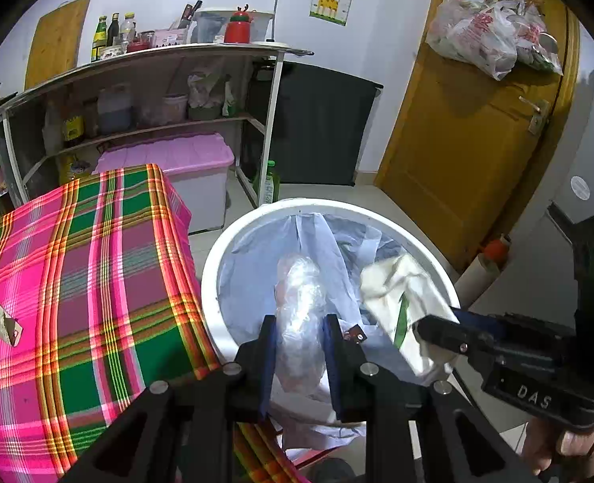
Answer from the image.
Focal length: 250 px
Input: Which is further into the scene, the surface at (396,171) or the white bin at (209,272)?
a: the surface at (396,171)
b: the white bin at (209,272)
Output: a
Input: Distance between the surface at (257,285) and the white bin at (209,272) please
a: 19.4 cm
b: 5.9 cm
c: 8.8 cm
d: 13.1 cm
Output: c
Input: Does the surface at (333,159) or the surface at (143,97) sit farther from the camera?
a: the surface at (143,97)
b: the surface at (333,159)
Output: b
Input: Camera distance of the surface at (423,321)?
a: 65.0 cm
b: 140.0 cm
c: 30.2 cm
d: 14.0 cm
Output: d
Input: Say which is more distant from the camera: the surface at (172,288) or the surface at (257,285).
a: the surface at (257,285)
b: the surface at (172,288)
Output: a
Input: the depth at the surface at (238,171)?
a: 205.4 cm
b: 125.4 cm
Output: b
